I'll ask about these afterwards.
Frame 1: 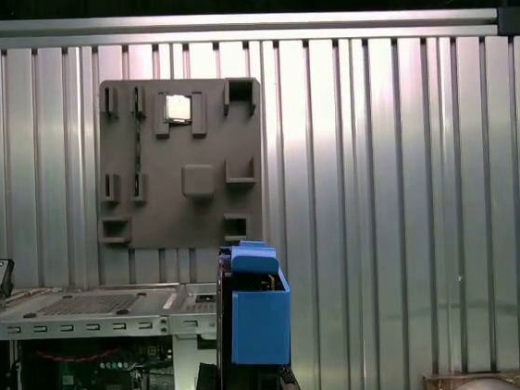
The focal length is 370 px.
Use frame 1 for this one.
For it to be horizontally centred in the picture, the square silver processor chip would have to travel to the right.
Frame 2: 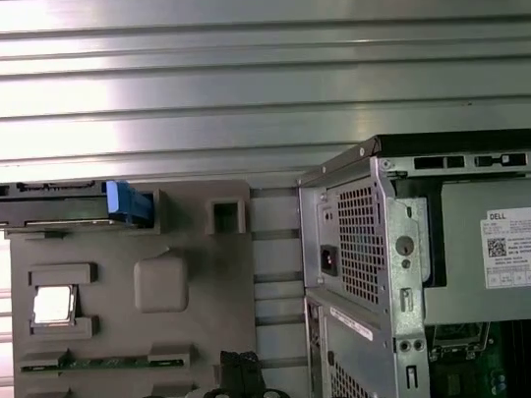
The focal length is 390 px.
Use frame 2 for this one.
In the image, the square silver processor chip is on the left.
